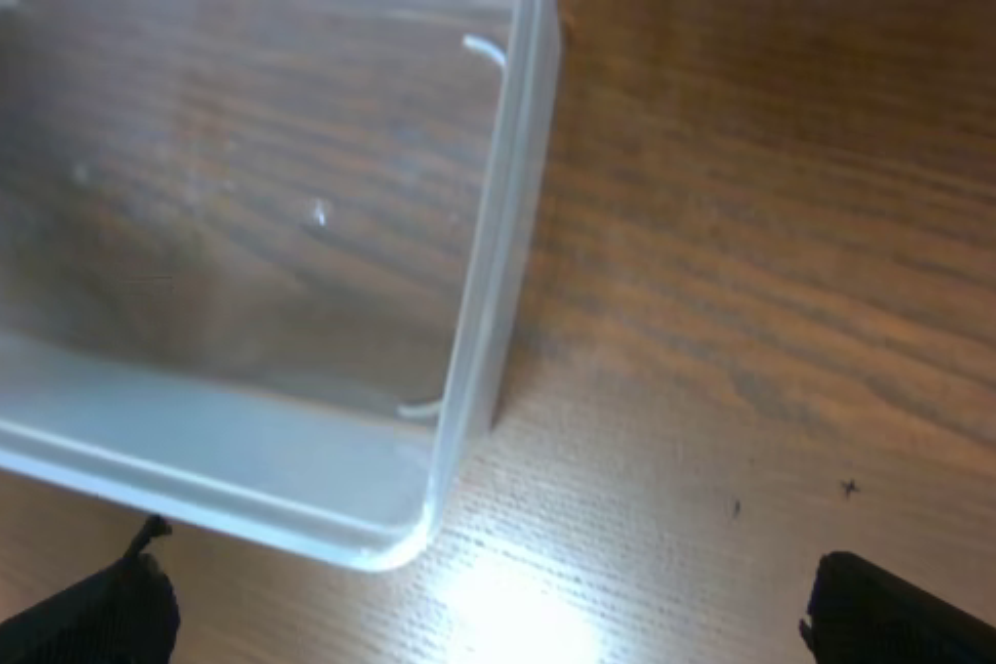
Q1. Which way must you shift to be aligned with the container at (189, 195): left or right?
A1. Left, I think.

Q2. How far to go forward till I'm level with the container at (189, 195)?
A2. 22.0 centimetres in the pointing direction.

